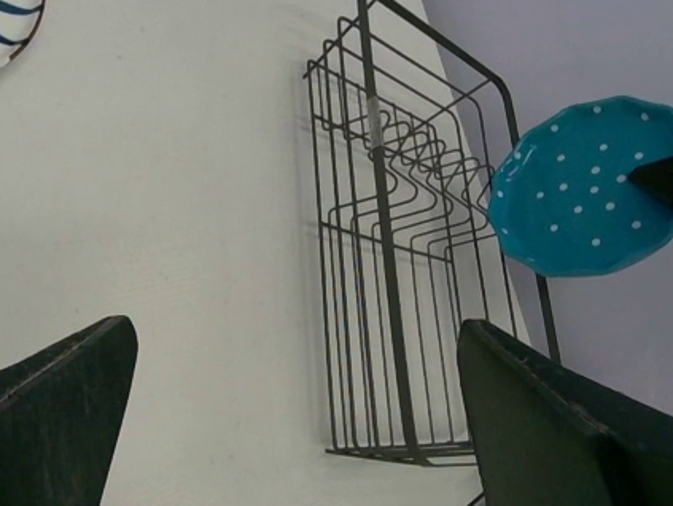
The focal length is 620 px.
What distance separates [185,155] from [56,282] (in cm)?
15.0

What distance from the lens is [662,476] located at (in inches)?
2.46

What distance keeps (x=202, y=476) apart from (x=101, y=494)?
12.19 inches

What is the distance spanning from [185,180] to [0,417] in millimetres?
404

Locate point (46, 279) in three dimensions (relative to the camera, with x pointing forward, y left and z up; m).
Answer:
(0.376, 0.178, -0.016)

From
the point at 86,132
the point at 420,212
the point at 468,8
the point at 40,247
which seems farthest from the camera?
the point at 468,8

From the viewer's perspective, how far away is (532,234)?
58.3 cm

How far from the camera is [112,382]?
0.434 ft

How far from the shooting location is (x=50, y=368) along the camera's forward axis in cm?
10.4

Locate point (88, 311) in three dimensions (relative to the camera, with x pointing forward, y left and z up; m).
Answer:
(0.389, 0.158, -0.037)

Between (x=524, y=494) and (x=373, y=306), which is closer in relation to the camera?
(x=524, y=494)

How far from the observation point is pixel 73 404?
0.11 meters

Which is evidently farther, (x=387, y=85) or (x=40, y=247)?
(x=387, y=85)

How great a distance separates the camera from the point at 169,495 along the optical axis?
1.295 feet

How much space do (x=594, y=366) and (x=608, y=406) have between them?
32.37 inches

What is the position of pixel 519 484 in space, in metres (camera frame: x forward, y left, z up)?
(0.106, -0.031, -0.039)

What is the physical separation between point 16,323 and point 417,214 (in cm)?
45.0

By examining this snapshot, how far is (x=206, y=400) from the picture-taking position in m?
0.43

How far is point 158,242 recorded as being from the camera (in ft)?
1.45

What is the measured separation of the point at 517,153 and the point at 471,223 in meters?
0.20

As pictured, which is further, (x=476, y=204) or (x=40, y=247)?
(x=476, y=204)

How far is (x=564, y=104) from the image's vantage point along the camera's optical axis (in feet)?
2.72

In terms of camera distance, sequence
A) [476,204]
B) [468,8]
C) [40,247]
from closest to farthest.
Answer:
[40,247] → [476,204] → [468,8]
